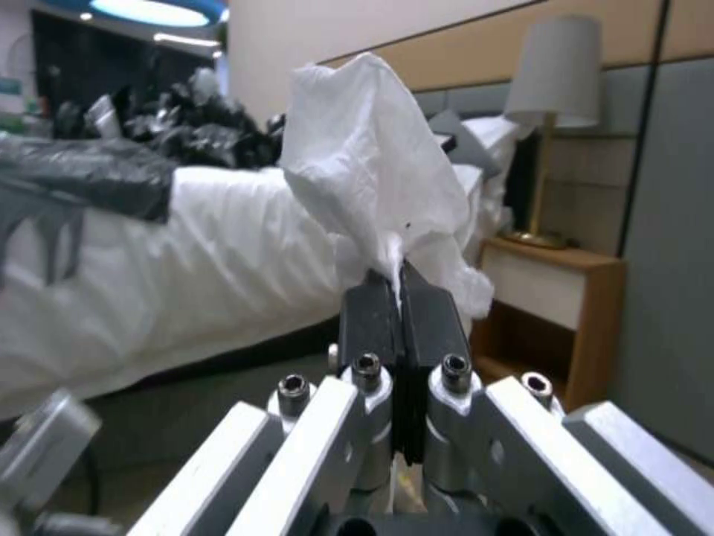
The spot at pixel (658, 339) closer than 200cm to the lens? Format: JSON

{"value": true}

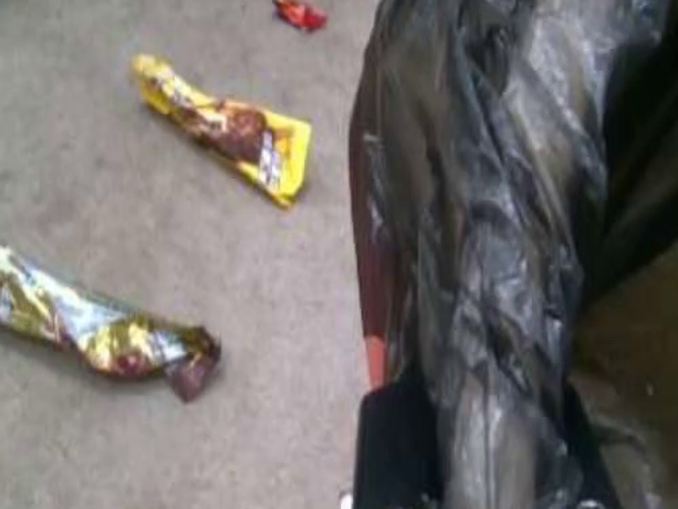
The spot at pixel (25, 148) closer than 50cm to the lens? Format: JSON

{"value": false}

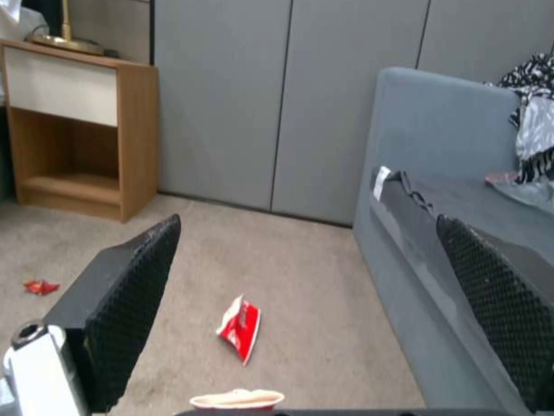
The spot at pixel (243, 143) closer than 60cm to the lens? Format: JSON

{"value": false}

